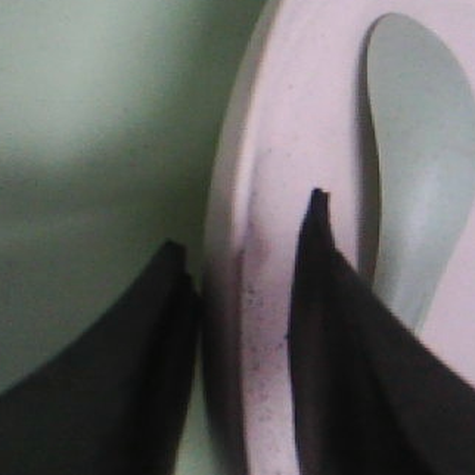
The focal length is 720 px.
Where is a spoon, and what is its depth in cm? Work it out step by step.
Pixel: (425, 114)
Edges: (420, 26), (430, 303)
Size in pixels = √((430 - 420)² + (303 - 26)²) = 277 px
True size ≈ 7.1 cm
Depth = focal length · true size / size in pixels = 720 · 7.1 / 277 = 18.5 cm
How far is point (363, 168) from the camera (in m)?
0.179
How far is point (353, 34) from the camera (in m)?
0.181
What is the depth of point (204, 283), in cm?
12.4
